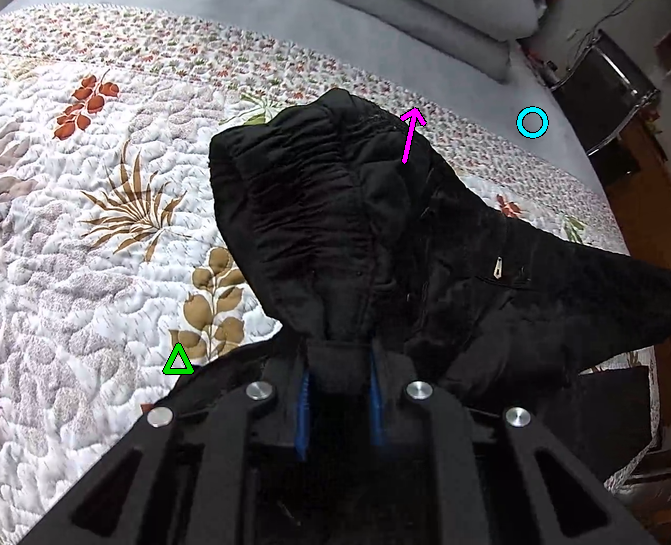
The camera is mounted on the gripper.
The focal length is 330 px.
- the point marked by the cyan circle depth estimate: 70.0 cm.
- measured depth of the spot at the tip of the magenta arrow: 47.0 cm.
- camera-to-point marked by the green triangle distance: 19.3 cm.
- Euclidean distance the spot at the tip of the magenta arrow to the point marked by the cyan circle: 48.8 cm.
